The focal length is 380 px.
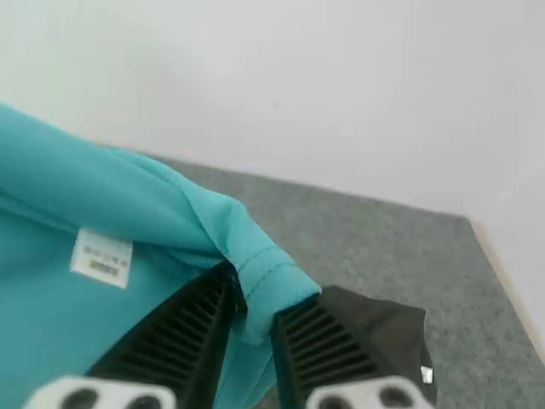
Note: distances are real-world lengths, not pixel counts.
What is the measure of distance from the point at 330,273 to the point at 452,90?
0.31 metres

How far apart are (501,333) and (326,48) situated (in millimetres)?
451

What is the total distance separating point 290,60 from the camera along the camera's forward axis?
0.52 m

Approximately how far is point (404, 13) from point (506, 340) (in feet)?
1.47

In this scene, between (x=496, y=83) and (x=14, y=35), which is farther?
(x=496, y=83)

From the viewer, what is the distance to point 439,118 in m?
0.58

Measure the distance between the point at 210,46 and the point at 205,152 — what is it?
0.17 m

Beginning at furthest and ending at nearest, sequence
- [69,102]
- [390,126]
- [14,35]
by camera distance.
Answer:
[390,126] > [69,102] > [14,35]

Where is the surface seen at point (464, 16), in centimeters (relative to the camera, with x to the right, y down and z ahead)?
(23.1, -23.7, 48.3)

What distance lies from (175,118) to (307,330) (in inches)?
20.38

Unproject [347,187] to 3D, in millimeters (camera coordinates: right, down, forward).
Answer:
(115, -30, 669)

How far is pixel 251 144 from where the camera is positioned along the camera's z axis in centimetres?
60.2

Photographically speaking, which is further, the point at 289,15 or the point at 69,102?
the point at 69,102

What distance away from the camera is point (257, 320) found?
0.12m

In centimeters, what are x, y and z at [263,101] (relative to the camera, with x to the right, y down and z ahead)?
(-2.5, -14.9, 55.5)

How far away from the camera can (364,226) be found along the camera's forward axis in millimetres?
606

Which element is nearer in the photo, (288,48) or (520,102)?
(288,48)

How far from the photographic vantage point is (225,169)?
2.015 ft

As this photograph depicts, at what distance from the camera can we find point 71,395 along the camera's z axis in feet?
0.23

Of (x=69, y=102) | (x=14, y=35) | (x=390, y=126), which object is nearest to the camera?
(x=14, y=35)

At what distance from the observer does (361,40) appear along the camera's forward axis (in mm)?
501

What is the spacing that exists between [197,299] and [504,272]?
2.131 ft

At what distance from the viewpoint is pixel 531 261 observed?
2.062 ft
